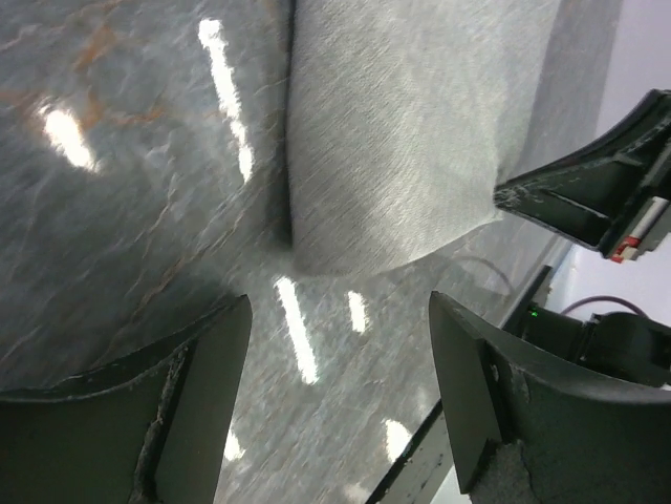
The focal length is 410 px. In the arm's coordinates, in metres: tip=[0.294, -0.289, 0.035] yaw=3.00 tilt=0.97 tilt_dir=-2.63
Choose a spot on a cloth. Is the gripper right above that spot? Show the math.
Cloth: pixel (411, 93)
Going straight down, the gripper lands at: (284, 283)
Gap right in the picture ≈ 0.056 m
Gap up in the picture ≈ 0.073 m
Picture right, in the arm's axes = (cos(yaw), sin(yaw)) = (cos(3.00), sin(3.00)) = (-0.990, 0.141)
Picture up, in the arm's axes = (-sin(yaw), cos(yaw)) = (-0.141, -0.990)
Move = gap right · picture right + gap up · picture up = 0.056 · (-0.990, 0.141) + 0.073 · (-0.141, -0.990) = (-0.066, -0.064) m
Target = tip + move = (0.294, -0.289) + (-0.066, -0.064) = (0.228, -0.353) m
Length of the move = √((-0.066)² + (-0.064)²) = 0.092 m
Lined up (within 0.02 m)? 0.092 ≥ 0.02, so no
